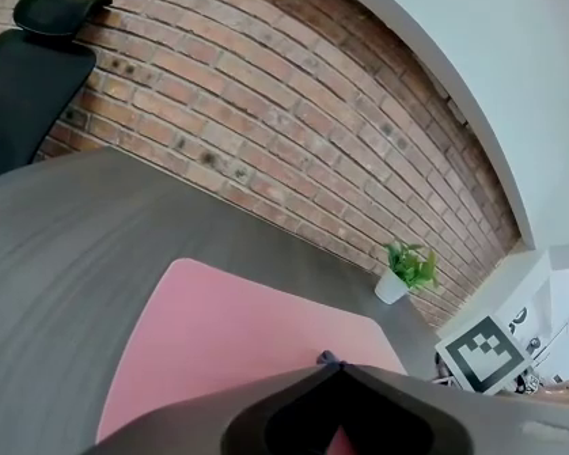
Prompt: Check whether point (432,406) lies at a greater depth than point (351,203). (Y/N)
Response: N.

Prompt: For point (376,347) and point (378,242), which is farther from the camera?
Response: Point (378,242) sits farther back.

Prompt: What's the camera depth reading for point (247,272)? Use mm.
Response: 375 millimetres, roughly.

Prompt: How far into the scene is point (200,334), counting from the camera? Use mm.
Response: About 218 millimetres from the camera.

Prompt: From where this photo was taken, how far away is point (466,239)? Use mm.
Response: I'd estimate 727 millimetres.

